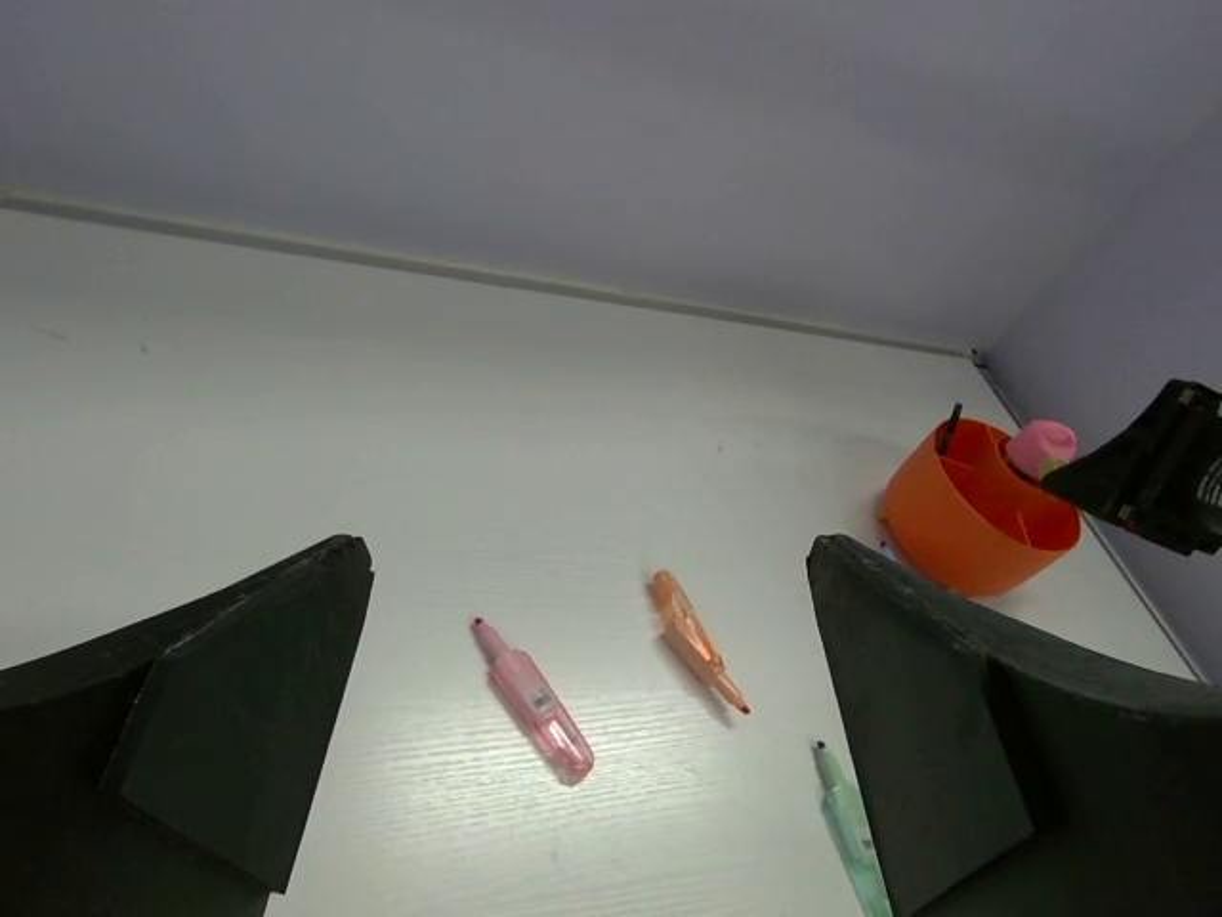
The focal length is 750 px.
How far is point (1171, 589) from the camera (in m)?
0.794
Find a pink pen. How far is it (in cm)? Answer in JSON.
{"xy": [516, 673], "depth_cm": 46.2}
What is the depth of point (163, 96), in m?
0.574
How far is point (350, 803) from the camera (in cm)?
39.0
